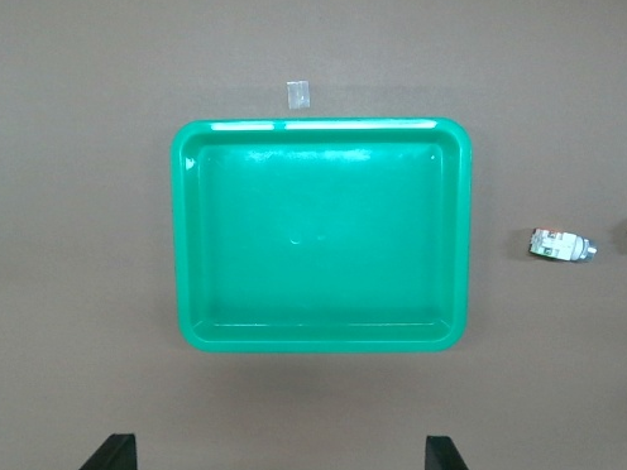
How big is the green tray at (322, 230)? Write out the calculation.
True size ≈ 33.1 cm
Edges: (176, 235), (468, 235)
Apparent size = 468 - 176 = 292 px
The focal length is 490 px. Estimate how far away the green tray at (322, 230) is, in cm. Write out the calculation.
Distance from the camera = focal length × true size / apparent size = 490 × 33.1 / 292 = 55.5 cm
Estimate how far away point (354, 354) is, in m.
0.612
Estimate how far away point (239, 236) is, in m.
0.584
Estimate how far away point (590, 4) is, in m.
0.538
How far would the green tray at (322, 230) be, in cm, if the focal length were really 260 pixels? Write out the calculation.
Distance from the camera = focal length × true size / apparent size = 260 × 33.1 / 292 = 29.5 cm
